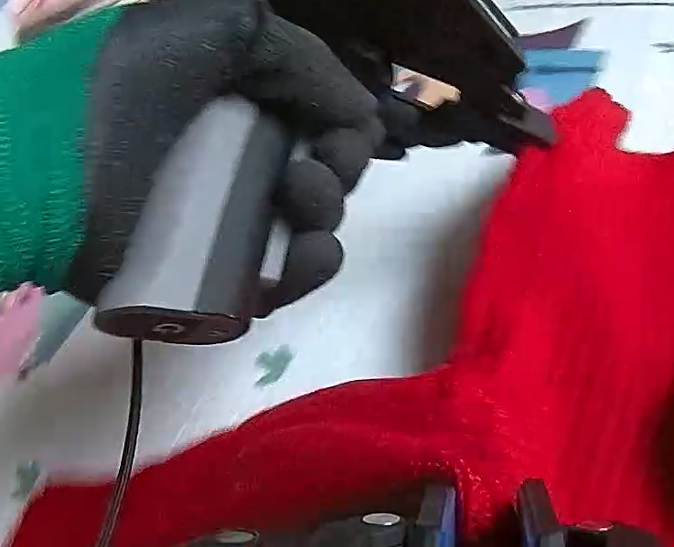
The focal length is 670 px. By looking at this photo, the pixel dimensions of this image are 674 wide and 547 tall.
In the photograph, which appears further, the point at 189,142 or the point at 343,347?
the point at 343,347

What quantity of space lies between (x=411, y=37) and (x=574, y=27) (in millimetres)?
422

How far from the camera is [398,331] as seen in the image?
33.0 cm

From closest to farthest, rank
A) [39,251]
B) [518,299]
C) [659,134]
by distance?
[39,251], [518,299], [659,134]

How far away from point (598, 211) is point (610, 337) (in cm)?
7.4

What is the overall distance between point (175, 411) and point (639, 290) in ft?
0.76

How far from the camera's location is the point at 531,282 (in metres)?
0.27

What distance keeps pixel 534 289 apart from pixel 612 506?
100 mm

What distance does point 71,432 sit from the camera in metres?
0.35

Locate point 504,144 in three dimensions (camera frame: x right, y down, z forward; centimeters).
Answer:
(7.6, -6.1, 30.8)

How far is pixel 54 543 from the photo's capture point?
0.26 meters

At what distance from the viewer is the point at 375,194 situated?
1.445 ft

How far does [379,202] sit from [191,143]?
27.0cm

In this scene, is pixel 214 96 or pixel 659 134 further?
pixel 659 134

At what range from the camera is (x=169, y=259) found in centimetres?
15.8

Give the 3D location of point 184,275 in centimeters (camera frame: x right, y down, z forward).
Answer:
(-3.6, 0.0, 15.9)

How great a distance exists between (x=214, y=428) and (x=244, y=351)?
51 mm

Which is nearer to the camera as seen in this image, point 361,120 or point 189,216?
point 189,216

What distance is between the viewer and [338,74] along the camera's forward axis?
195 mm

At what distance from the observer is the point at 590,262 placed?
27.7 centimetres

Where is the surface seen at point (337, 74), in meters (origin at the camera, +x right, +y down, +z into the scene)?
(-0.002, -0.058, 0.194)

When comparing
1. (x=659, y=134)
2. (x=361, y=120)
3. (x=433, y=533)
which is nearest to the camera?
(x=433, y=533)

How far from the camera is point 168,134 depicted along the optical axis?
0.17 meters
